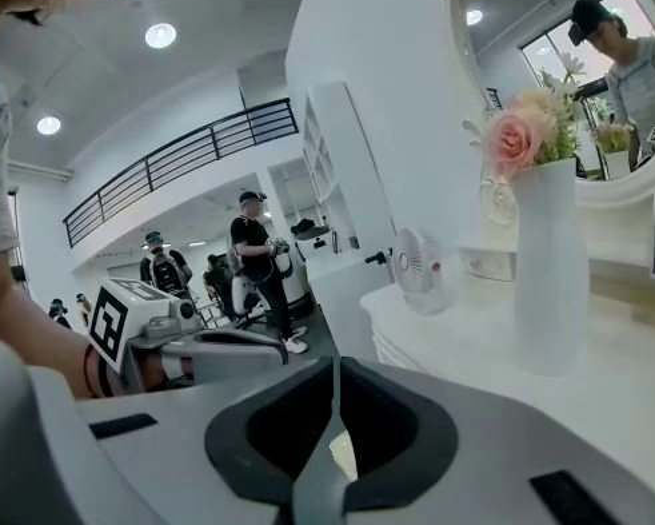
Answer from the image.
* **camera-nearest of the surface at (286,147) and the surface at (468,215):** The surface at (468,215)
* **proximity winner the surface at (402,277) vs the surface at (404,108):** The surface at (402,277)
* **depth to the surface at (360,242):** 122.1 centimeters
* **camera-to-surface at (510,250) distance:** 33.8 centimeters
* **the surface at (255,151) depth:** 322.0 centimeters
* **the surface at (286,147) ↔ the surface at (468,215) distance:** 348.7 centimeters
